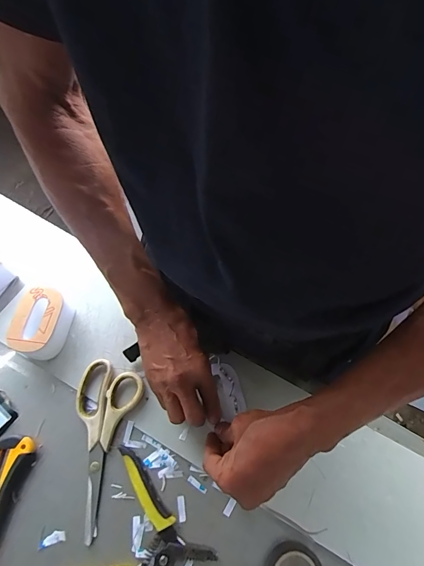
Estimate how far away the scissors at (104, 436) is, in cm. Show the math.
Edges: (141, 377), (85, 544)
True span across the view ≈ 20.6 cm
Apparent span = √((141 - 85)² + (544 - 377)²) = 176 px
Focal length ≈ 350 px
Depth = focal length · true span / apparent span = 350 · 20.6 / 176 = 41.0 cm
